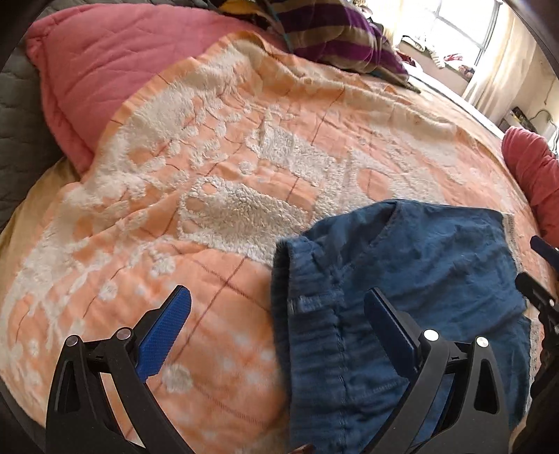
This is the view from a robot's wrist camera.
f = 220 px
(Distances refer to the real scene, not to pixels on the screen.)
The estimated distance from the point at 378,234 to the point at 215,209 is 5.6 inches.
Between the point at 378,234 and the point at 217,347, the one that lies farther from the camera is the point at 378,234.
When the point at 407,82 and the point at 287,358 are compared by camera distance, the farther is the point at 407,82.
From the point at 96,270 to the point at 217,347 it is 4.7 inches.
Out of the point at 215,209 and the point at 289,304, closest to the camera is the point at 289,304.
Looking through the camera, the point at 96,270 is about 5.0 inches away.
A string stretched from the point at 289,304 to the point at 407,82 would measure 31.9 inches.
